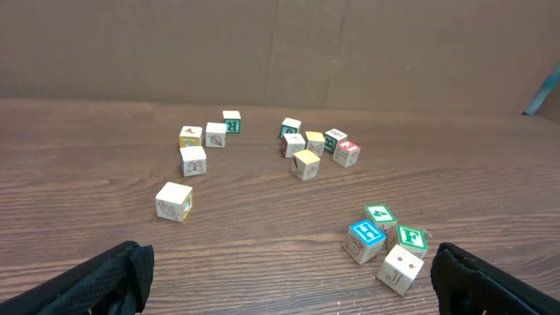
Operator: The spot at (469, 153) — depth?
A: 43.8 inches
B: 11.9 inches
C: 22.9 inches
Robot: C: 22.9 inches
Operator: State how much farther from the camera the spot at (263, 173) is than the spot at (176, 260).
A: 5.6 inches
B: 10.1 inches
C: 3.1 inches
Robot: A: 5.6 inches
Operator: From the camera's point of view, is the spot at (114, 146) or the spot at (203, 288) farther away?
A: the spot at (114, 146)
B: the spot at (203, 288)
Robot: A: the spot at (114, 146)
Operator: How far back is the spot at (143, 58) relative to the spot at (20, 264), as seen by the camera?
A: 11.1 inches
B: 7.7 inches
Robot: A: 11.1 inches
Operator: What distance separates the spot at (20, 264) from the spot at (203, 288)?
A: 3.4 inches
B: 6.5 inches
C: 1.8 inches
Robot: B: 6.5 inches
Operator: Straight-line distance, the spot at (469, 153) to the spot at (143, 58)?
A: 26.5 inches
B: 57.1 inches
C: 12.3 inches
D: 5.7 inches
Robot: A: 26.5 inches
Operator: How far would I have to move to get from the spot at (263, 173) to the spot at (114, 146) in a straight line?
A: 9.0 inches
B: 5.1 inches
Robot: A: 9.0 inches
